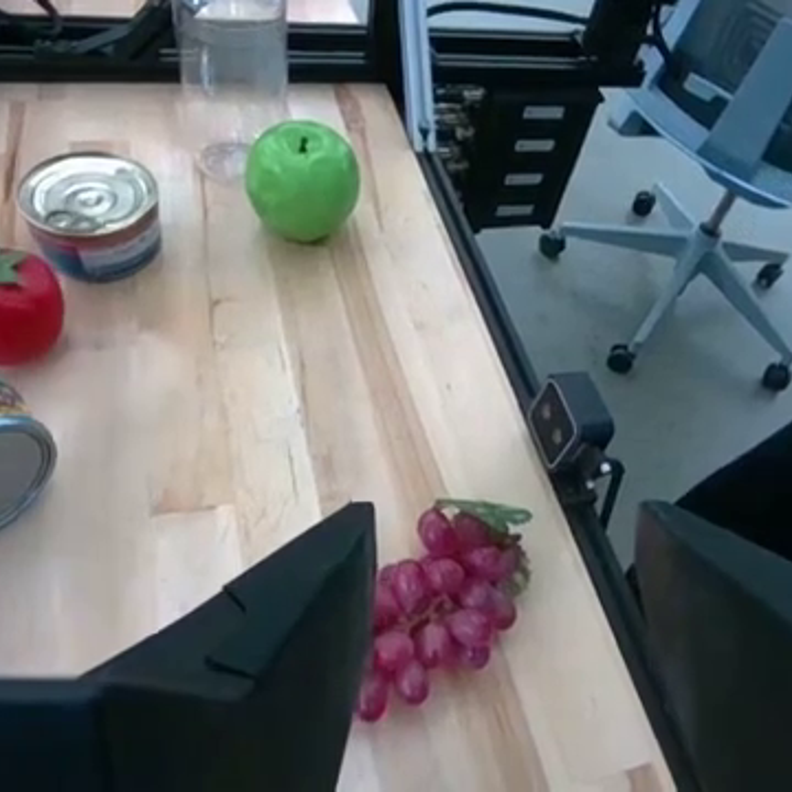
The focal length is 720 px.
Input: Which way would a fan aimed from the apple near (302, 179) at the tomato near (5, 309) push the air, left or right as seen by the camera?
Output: left
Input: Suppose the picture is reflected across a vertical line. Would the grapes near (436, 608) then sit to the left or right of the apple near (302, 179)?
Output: left
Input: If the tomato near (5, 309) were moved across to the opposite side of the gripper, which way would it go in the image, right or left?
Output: right
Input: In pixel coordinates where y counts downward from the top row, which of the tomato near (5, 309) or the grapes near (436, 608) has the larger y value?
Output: the grapes
